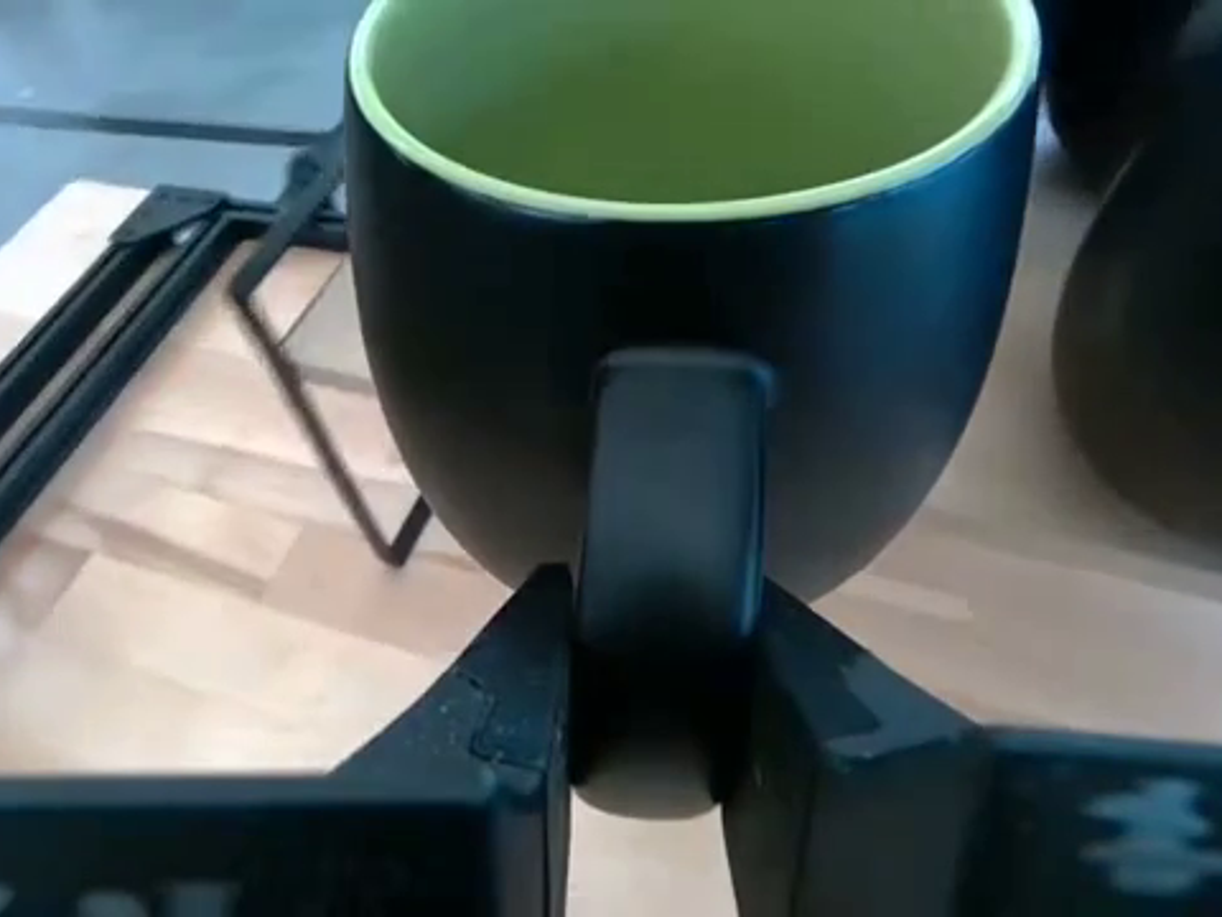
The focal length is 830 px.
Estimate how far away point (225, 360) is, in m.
0.511
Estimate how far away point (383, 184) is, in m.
0.101
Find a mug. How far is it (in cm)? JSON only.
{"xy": [675, 182], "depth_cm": 15.7}
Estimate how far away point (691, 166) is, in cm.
15.6
